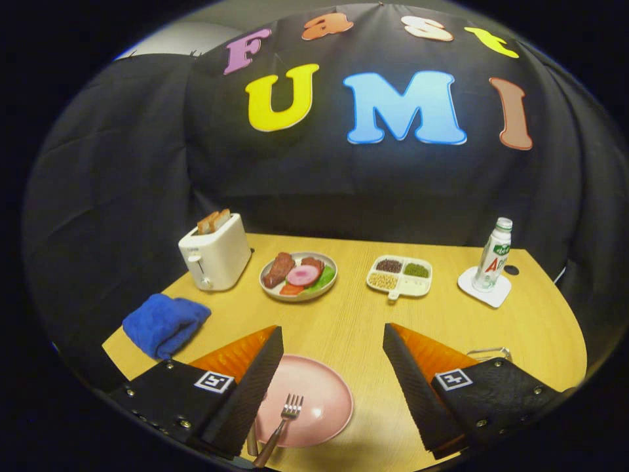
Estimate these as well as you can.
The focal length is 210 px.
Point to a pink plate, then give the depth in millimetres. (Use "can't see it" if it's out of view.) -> [321, 393], 222mm
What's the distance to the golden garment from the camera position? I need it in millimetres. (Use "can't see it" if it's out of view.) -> can't see it
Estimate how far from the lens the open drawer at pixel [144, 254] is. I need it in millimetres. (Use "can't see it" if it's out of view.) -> can't see it
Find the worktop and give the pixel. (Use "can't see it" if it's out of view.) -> [363, 314]
